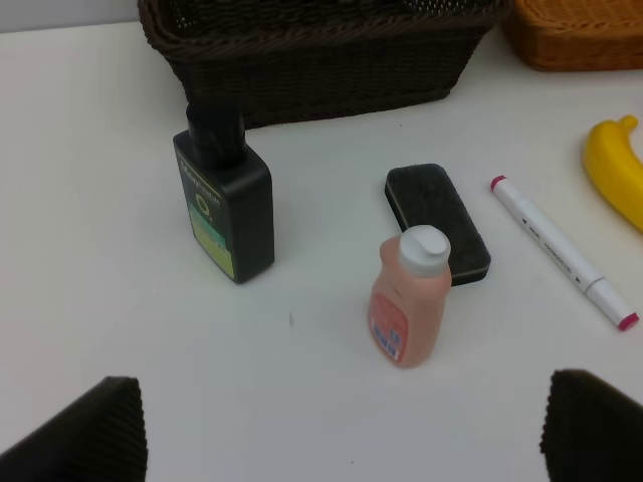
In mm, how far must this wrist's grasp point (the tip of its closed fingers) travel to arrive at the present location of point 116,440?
45

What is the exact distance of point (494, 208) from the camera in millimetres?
462

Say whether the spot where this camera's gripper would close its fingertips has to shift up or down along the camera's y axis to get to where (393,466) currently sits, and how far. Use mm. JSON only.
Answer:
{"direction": "down", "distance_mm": 90}

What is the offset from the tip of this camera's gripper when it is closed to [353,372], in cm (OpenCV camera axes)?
(1.2, 4.7, 24.3)

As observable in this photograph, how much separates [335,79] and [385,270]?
0.210 metres

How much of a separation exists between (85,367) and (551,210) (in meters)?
0.341

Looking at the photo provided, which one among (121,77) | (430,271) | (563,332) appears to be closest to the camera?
(430,271)

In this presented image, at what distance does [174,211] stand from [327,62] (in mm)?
156

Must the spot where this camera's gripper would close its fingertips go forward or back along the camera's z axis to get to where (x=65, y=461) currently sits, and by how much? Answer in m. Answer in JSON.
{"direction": "back", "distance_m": 0.036}

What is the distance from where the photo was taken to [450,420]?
35.0 cm

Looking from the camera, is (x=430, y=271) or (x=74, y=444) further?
(x=430, y=271)

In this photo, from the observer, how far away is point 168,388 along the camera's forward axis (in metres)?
0.352

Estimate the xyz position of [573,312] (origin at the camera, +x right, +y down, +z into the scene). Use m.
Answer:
(0.162, 0.045, 0.404)

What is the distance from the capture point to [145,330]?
1.232 ft

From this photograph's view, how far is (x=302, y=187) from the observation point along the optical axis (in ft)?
1.521

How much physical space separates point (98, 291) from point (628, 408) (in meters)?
0.350

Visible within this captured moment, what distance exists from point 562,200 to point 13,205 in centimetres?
40.3

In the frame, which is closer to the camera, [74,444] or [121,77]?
[74,444]

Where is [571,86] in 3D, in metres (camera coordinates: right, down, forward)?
(0.225, -0.146, 0.568)

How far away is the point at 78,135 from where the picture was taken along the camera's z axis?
19.05 inches

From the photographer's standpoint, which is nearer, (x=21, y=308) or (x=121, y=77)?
(x=21, y=308)

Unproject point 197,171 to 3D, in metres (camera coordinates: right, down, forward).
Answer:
(-0.069, -0.039, 0.324)

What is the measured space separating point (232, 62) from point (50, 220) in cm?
16.7

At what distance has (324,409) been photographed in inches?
13.79

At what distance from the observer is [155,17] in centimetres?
41.7

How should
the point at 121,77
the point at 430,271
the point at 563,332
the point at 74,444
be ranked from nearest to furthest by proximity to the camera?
the point at 74,444
the point at 430,271
the point at 563,332
the point at 121,77

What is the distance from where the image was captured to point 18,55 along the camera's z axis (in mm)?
543
